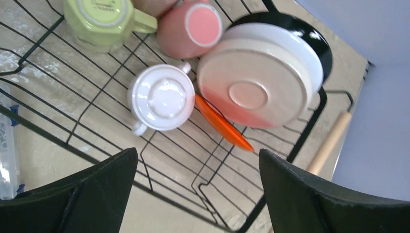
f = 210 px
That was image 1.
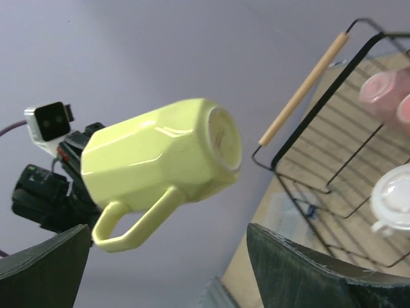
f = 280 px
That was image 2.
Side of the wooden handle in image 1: right.
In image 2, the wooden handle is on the right.
